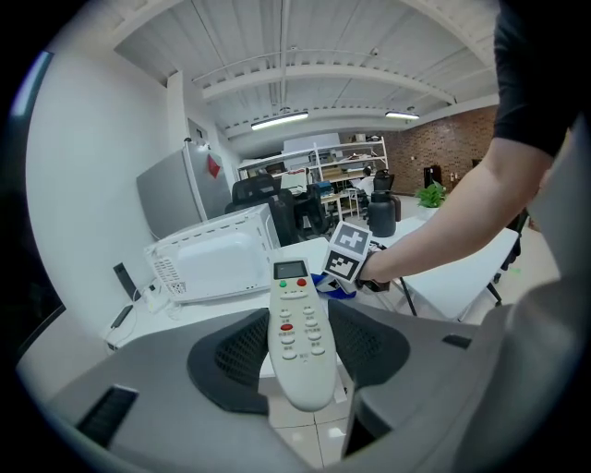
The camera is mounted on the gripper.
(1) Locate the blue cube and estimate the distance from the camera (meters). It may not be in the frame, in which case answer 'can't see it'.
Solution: can't see it
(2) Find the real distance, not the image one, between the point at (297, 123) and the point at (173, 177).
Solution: I'd say 3.48 m.
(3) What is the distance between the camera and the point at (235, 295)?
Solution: 0.42 m or so.
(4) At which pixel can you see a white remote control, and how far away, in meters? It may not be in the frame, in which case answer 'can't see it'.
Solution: (296, 332), 0.08 m
